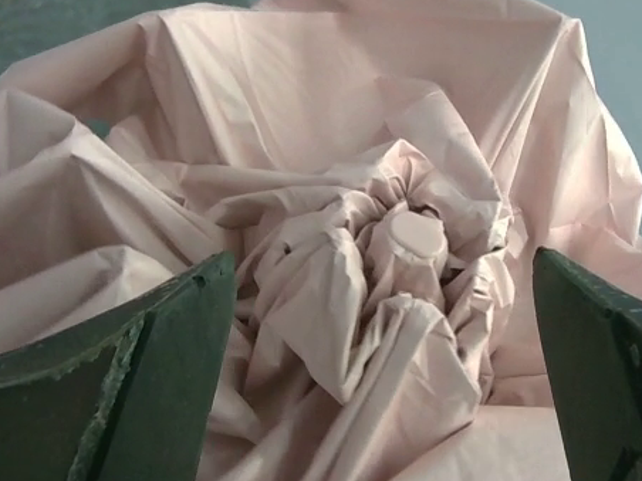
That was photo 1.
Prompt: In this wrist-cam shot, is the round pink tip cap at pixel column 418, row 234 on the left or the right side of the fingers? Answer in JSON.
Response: {"result": "right"}

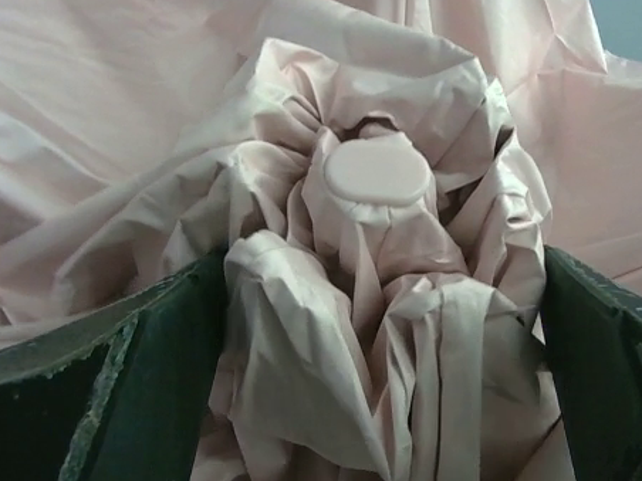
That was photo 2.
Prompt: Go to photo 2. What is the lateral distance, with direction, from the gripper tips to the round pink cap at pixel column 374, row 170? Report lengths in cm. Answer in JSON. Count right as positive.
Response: {"right_cm": -0.2}

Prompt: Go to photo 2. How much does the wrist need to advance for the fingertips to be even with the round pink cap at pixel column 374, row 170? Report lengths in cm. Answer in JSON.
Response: {"result_cm": 1.1}

